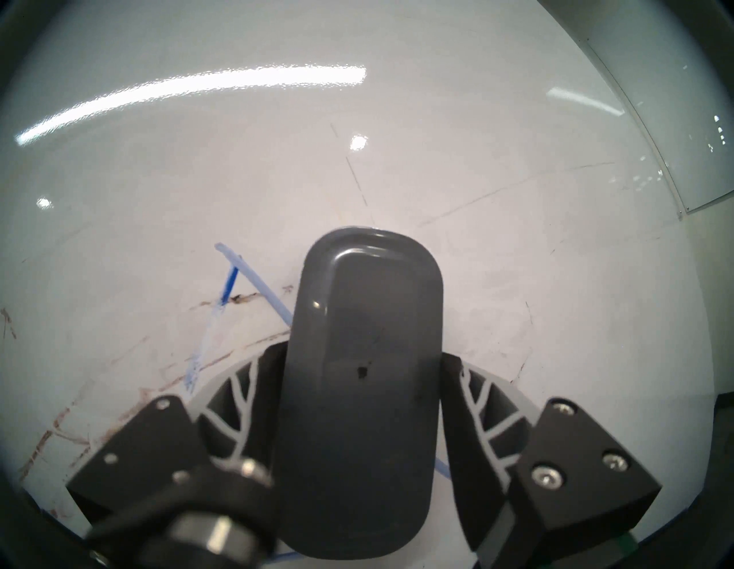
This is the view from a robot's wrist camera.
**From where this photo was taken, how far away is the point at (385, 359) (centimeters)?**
~10 cm

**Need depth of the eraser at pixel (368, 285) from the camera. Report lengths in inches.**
~4 in

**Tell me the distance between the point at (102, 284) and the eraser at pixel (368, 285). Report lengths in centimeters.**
~11 cm

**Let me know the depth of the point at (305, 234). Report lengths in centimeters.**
~13 cm

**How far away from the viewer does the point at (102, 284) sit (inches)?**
~4 in

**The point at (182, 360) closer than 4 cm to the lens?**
no

